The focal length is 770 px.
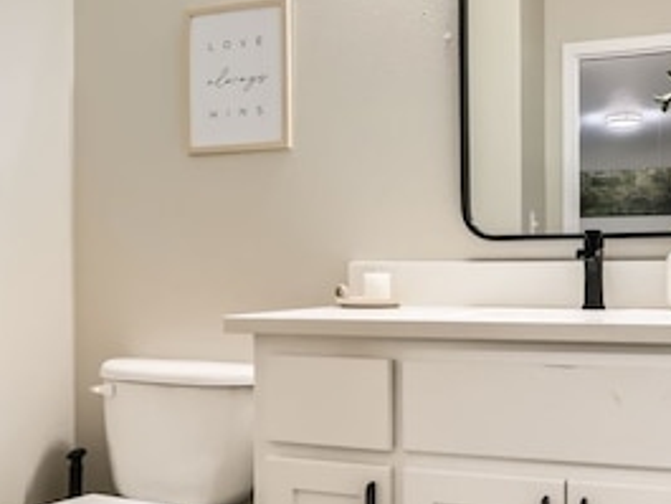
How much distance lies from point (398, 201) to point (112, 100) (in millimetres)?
943

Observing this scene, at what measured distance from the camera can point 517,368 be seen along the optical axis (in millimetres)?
1289

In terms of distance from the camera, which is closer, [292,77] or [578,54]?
[578,54]

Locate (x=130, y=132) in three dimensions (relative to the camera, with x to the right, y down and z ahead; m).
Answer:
(-0.57, -0.34, 2.32)

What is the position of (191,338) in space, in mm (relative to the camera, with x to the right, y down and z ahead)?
(-391, 245, 2205)

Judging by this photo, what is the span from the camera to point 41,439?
2.25 meters

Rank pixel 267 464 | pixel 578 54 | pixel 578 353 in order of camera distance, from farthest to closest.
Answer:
pixel 578 54, pixel 267 464, pixel 578 353

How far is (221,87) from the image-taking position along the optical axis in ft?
7.16

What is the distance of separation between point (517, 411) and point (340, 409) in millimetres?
333

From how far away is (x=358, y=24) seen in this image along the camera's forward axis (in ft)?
6.60

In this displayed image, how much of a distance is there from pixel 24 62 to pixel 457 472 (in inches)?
66.1

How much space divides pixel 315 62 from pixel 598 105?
746mm

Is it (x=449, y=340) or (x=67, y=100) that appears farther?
(x=67, y=100)

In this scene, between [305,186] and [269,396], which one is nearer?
[269,396]

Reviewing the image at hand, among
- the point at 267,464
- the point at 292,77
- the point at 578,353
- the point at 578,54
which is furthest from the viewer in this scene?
the point at 292,77

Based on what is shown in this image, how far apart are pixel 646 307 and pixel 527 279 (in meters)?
0.27

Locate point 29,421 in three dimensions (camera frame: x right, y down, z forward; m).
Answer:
(-0.83, 0.47, 2.22)

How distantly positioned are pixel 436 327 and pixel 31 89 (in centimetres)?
150

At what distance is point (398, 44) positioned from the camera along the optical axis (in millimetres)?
1959

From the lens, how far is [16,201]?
7.26 ft

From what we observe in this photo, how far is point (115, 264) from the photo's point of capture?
91.6 inches

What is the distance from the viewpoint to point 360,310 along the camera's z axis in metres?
1.81

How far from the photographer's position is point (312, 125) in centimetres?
206
